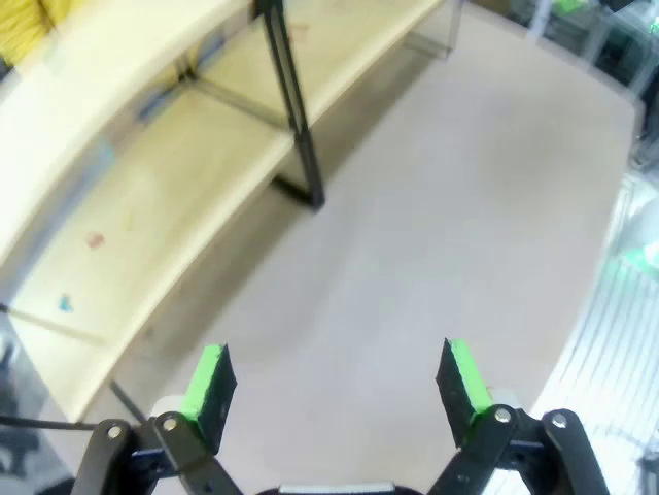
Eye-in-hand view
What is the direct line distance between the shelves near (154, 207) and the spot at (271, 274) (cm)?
About 19.0 cm.
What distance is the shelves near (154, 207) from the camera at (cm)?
Estimated at 38.3 cm.
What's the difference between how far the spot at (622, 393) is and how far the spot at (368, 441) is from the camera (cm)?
My estimate is 8.8 cm.
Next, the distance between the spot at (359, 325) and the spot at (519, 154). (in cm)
My estimate is 37.9 cm.
